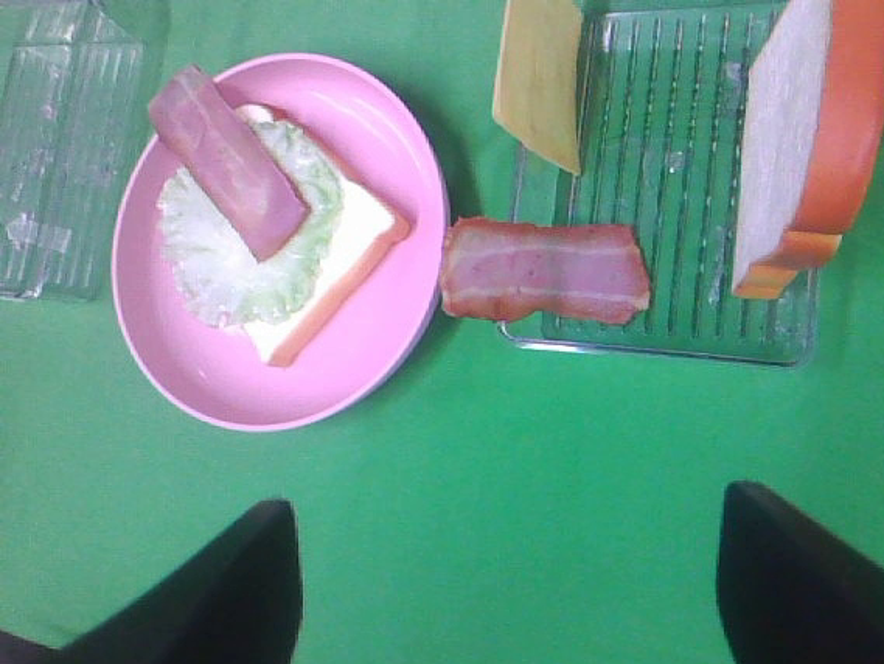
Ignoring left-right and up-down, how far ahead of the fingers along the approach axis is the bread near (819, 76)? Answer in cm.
The bread near (819, 76): 14.9 cm.

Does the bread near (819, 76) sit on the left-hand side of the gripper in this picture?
No.

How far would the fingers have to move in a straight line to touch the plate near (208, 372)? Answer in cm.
Estimated at 35.9 cm.

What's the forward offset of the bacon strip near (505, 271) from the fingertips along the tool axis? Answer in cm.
That'd be 23.1 cm.

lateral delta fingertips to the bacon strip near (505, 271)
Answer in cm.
Probably 0.9 cm to the right.

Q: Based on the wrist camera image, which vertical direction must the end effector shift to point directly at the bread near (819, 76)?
Move the hand up.

